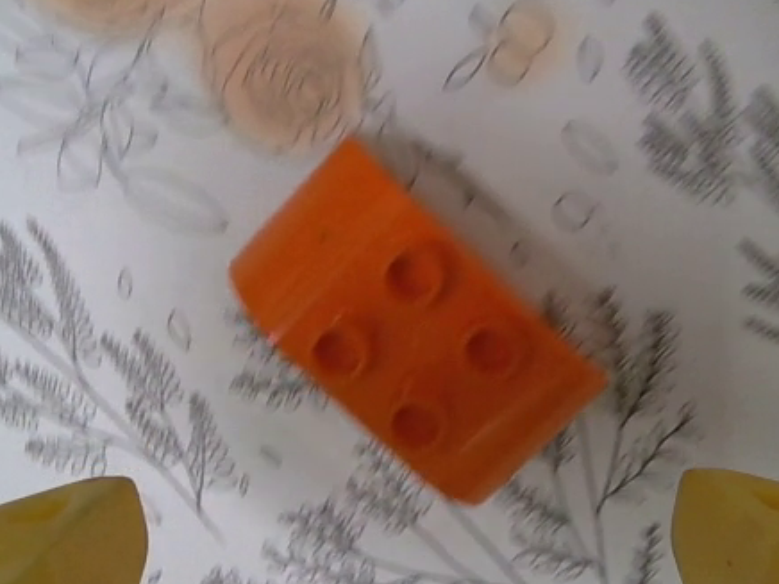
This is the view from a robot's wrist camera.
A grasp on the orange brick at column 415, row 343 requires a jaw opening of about 3.2 centimeters.
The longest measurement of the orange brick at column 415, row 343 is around 6.0 centimeters.
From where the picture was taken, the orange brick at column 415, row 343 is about 10.9 centimeters away.
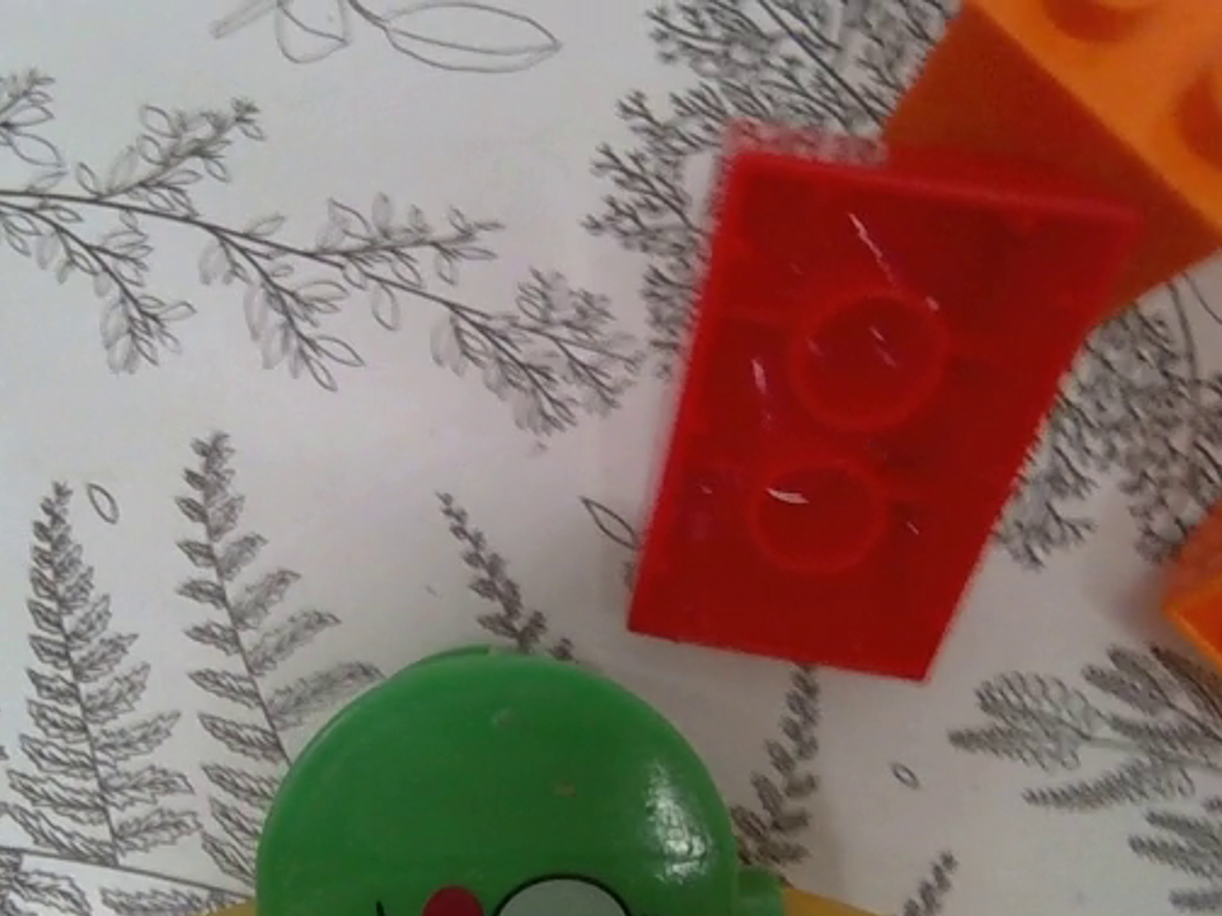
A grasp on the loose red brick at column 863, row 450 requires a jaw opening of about 3.1 centimeters.
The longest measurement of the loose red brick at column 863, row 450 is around 4.7 centimeters.
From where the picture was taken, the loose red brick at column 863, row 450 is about 8.8 centimeters away.
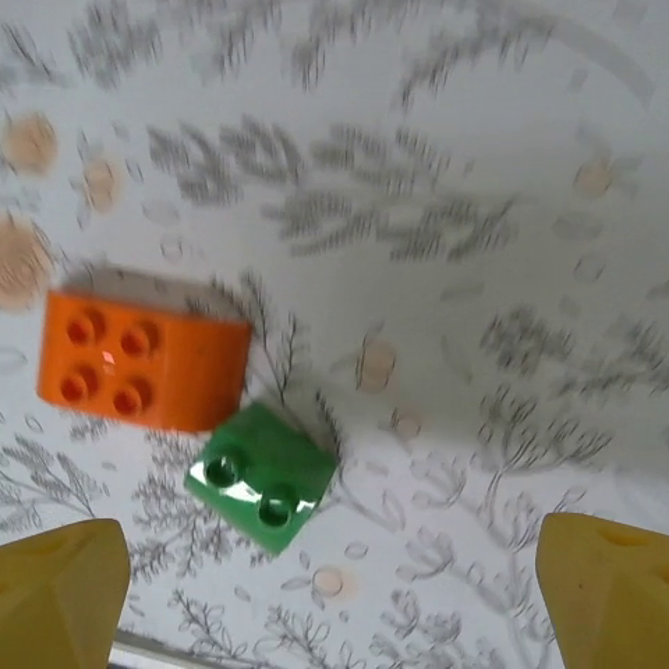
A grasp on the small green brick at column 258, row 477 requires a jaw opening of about 3.1 centimeters.
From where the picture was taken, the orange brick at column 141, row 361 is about 14.7 centimeters away.
